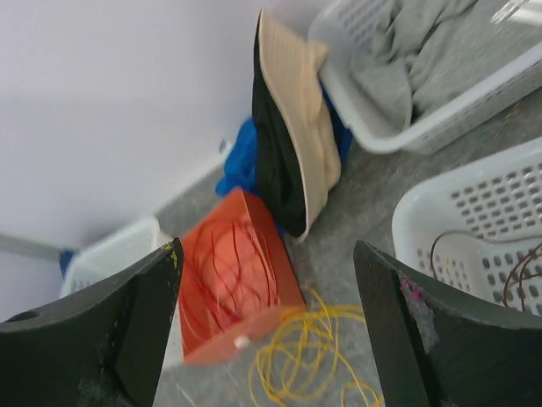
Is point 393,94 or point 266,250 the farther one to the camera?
point 266,250

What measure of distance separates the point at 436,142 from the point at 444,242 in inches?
4.73

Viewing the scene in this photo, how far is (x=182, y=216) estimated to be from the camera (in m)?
0.720

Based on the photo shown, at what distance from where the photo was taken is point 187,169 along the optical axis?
2.385 feet

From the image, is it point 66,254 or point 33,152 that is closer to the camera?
point 33,152

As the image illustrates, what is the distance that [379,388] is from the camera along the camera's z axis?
0.356m

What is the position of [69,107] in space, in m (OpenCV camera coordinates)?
(-0.332, -0.158, 0.563)

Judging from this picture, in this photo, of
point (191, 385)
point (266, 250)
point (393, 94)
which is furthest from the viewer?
point (191, 385)

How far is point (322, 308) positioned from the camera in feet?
1.411

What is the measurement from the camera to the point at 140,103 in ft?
1.889

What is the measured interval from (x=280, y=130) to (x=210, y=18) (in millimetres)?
207

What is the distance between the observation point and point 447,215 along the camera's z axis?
30.2 cm

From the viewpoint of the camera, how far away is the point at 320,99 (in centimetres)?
39.8

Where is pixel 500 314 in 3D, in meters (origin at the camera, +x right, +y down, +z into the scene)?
(0.048, 0.023, 0.072)

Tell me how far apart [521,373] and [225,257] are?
540 mm

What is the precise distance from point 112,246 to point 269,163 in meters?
0.384

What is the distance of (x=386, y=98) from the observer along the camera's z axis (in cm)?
39.7

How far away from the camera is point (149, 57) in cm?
51.2

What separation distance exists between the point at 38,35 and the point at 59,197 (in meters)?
0.382

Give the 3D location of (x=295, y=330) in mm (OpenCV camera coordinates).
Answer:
(32, 164, 444)

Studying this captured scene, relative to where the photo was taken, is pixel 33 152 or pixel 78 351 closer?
pixel 78 351

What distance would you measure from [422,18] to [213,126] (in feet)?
1.264

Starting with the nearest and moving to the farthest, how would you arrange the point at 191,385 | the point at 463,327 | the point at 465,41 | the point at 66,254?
the point at 463,327 → the point at 465,41 → the point at 191,385 → the point at 66,254
